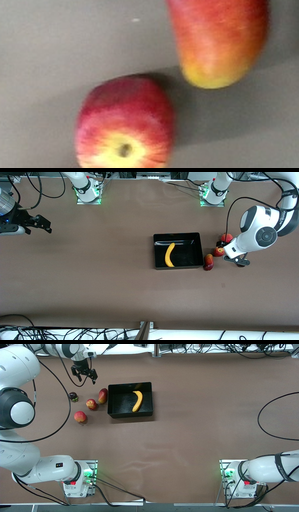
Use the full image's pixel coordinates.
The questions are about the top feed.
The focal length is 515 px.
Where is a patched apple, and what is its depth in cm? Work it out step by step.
Location: (124, 131)
Opposite edges: (76, 132), (174, 132)
Apparent span = 174 − 76 = 98 px
Actual span ≈ 6.2 cm
Depth = focal length × actual span / apparent span = 515 × 6.2 / 98 = 32.6 cm
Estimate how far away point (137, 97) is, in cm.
32.8
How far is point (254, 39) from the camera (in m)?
0.310
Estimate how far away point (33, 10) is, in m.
0.353
